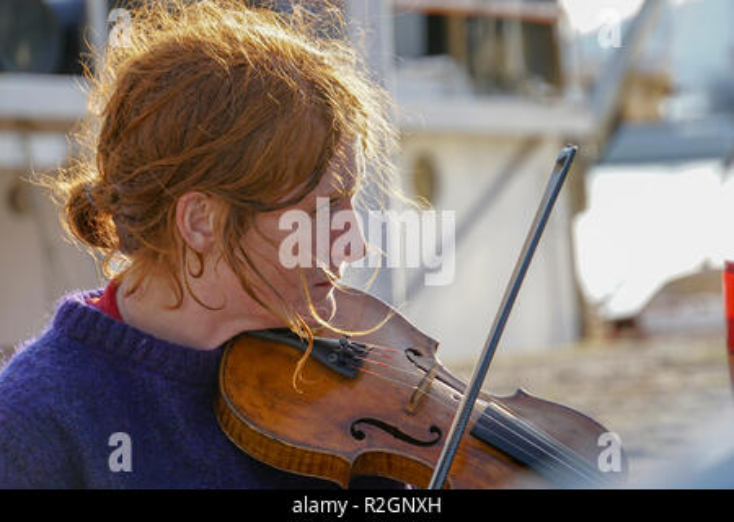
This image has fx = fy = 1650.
### How far into the scene is the violin f-hole at (x=395, y=433), counting from the camera, in meters? Digits only.
1.26

### What size is the violin f-hole at (x=395, y=433) along its longest edge, in meters? Digits only.
0.07

